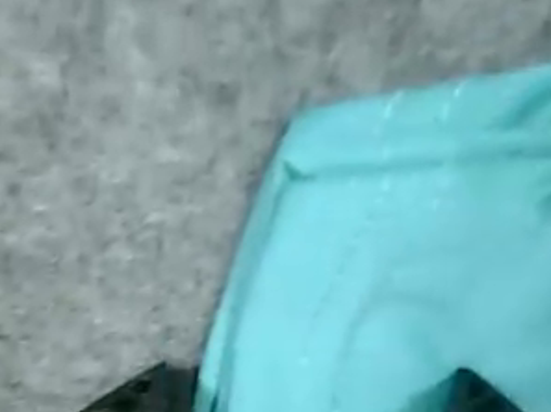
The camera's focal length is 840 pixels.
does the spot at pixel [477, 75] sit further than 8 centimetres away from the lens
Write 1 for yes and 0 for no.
1

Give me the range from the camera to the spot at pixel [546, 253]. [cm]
10.7

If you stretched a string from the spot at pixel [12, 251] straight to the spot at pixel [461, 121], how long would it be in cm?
6.0

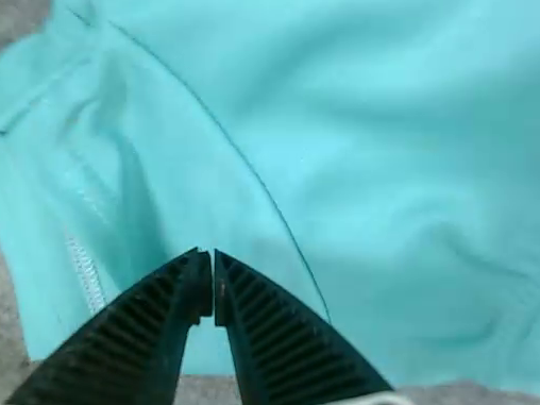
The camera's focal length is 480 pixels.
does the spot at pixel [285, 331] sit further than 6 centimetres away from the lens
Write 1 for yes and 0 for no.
1

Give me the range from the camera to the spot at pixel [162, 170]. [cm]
14.2

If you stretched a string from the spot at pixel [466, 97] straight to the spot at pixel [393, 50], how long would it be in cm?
2.3

